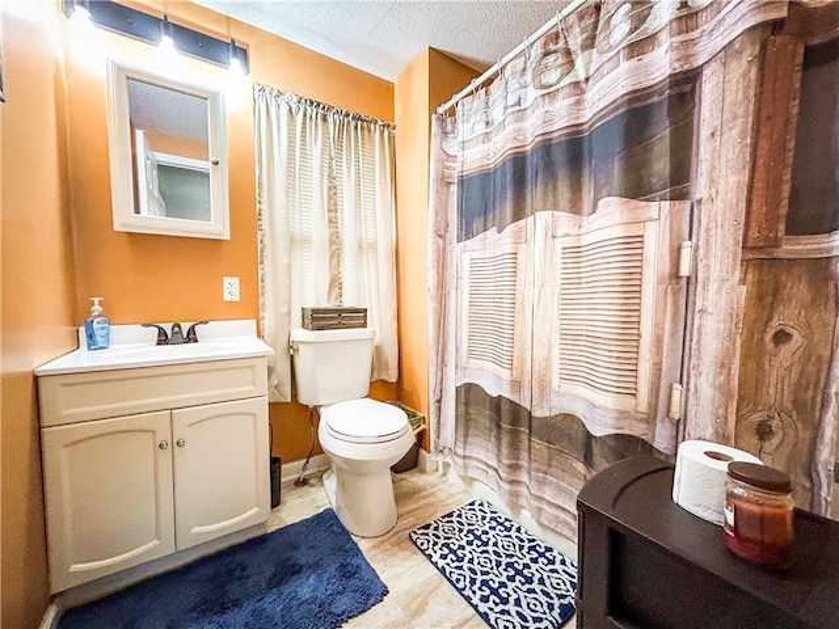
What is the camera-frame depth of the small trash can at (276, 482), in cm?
163.6
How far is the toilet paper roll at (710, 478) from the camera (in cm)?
71.2
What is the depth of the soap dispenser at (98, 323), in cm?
137.3
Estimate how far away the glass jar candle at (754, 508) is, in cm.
58.8
